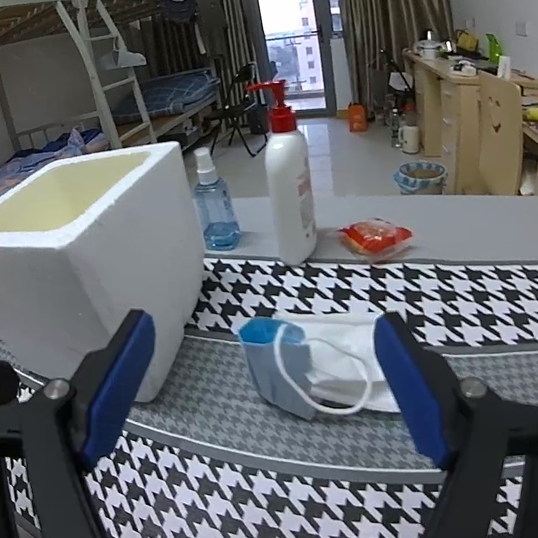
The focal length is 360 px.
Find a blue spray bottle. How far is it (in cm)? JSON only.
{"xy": [215, 201], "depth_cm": 43.2}
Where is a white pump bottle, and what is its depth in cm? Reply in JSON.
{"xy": [290, 189], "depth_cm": 36.1}
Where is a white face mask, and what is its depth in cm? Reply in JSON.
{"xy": [339, 367], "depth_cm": 22.5}
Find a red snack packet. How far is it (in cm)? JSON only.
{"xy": [375, 234], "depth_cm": 39.2}
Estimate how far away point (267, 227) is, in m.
0.49
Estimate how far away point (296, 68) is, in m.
3.74
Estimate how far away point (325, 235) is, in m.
0.45
